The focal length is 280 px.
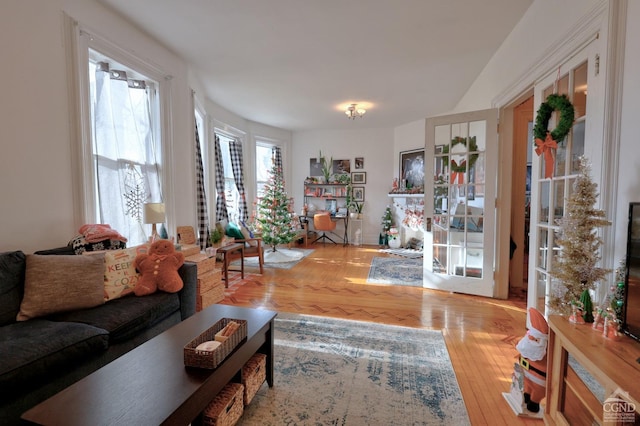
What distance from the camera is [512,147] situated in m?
3.20

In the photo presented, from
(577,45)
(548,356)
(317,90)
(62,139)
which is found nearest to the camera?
(548,356)

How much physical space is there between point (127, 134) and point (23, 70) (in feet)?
3.14

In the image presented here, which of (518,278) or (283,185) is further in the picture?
(283,185)

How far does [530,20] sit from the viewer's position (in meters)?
2.38

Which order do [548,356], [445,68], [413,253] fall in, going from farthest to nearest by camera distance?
[413,253] > [445,68] > [548,356]

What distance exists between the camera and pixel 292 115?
5.62m

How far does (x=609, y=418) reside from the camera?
954 mm

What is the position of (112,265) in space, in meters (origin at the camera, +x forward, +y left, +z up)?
(2.03, 1.49, -0.38)

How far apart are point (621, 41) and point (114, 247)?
3.54m

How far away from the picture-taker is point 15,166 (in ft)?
6.22

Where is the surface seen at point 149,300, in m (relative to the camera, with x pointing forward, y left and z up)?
(2.03, 1.22, -0.63)

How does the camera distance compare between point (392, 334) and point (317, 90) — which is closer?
point (392, 334)

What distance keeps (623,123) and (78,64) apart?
365 cm

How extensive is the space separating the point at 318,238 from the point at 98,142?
16.9 feet

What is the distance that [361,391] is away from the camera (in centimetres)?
169

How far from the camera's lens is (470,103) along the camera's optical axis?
4.08 metres

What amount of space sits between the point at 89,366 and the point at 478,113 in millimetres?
3979

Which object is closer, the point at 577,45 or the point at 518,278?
the point at 577,45

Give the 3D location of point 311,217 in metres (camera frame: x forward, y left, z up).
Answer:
(7.01, 0.21, -0.11)

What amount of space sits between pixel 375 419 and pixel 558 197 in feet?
6.59

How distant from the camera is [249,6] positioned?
238 centimetres

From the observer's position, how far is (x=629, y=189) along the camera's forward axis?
1422 mm
